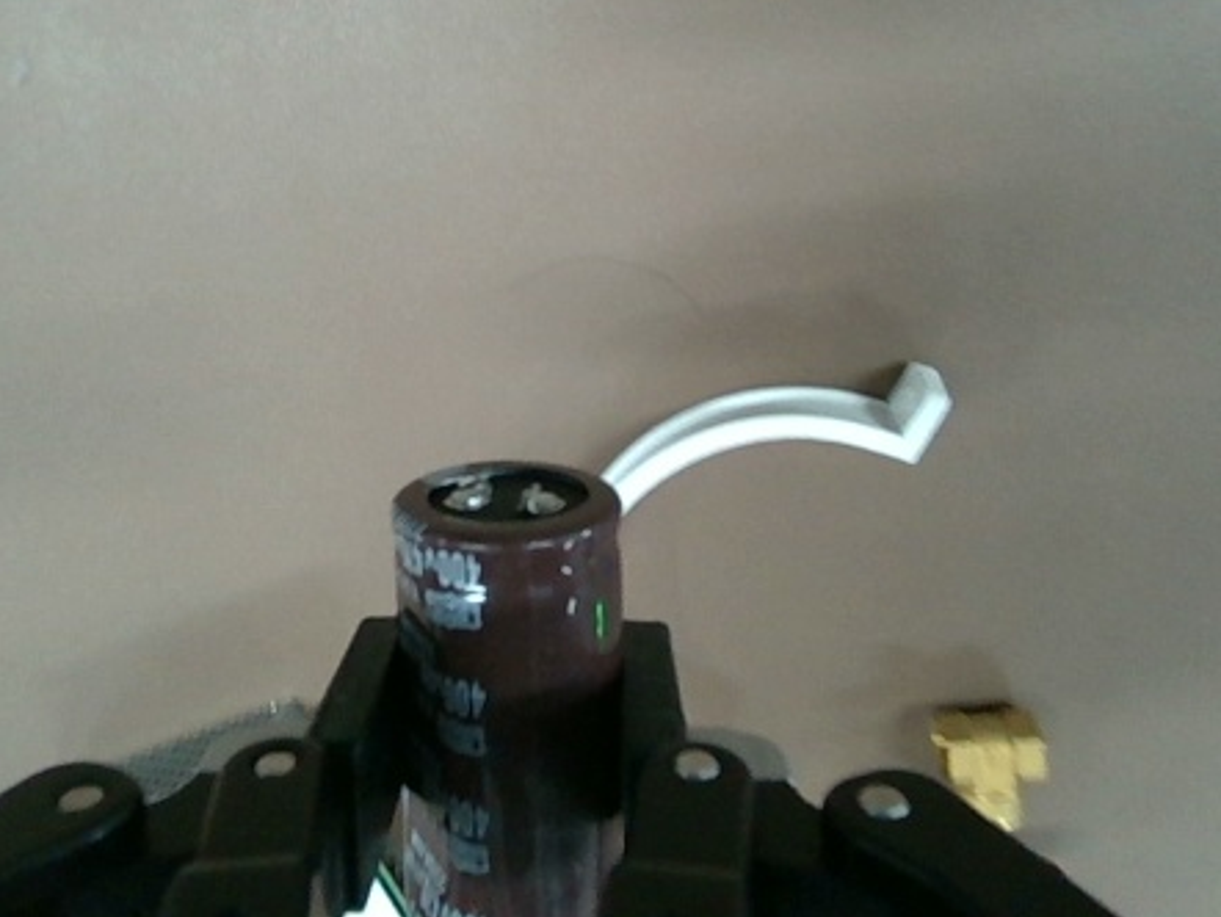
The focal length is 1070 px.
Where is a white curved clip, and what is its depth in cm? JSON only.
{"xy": [896, 426], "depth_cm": 34.8}
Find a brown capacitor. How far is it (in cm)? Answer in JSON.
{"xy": [509, 597], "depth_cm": 12.7}
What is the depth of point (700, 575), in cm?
38.7
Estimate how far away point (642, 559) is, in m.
0.39
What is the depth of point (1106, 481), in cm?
37.2
